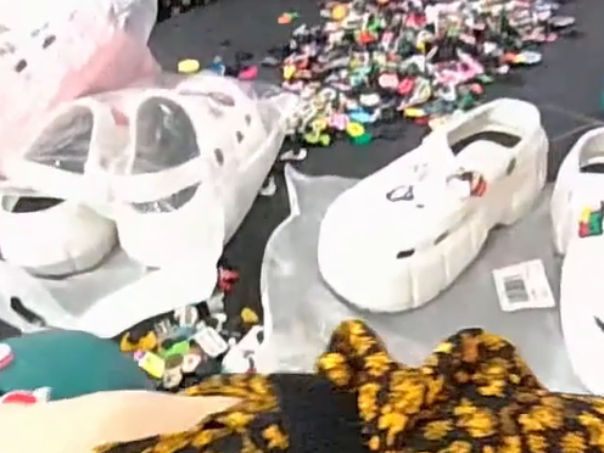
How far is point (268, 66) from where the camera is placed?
3.456 feet

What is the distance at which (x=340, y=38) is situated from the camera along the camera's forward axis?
3.486 ft

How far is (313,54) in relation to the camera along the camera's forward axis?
102.1cm

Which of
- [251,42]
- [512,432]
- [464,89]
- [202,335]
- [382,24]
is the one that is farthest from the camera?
[251,42]

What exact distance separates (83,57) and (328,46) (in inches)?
17.95

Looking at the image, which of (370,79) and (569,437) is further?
(370,79)

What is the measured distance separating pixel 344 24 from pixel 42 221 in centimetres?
69.1

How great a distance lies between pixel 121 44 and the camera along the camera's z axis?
703 mm

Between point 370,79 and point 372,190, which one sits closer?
point 372,190

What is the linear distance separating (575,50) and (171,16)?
2.933 ft

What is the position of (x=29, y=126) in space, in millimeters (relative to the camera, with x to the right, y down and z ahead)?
(-271, -100, 688)

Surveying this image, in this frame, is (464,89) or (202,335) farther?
(464,89)

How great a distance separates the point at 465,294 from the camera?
60.6cm

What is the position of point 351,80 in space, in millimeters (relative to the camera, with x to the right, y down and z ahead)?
(64, -190, 924)

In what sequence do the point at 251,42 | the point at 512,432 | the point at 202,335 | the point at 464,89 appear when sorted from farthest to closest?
the point at 251,42, the point at 464,89, the point at 202,335, the point at 512,432

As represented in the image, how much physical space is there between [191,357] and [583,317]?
11.10 inches

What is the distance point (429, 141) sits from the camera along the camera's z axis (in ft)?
2.214

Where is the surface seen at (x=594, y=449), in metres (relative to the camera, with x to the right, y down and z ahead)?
(0.081, 0.062, 0.203)

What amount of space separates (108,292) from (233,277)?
0.358 feet

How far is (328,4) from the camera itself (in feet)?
3.996

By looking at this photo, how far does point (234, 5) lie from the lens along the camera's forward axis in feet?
4.283

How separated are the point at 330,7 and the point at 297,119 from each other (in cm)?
44.0

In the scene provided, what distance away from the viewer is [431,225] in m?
0.563
